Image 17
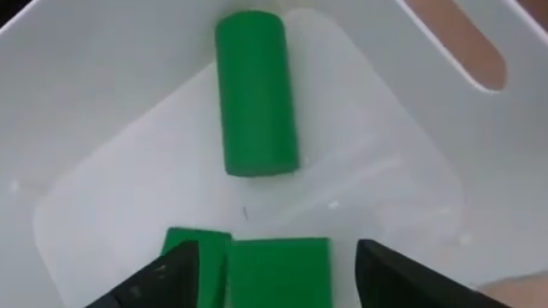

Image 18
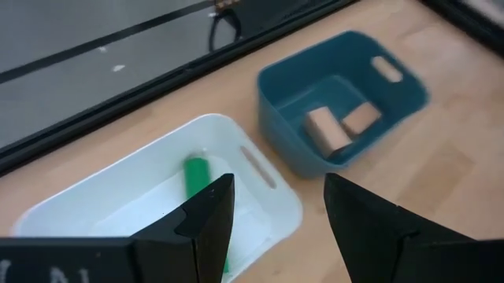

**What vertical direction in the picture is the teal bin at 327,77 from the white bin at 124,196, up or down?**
up

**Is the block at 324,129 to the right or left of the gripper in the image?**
right

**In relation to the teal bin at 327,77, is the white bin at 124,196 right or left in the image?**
left

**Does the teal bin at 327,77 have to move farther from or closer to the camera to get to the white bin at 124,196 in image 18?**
closer

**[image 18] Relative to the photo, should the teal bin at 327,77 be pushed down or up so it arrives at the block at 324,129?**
down

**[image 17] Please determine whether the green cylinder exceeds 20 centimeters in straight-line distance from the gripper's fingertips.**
no

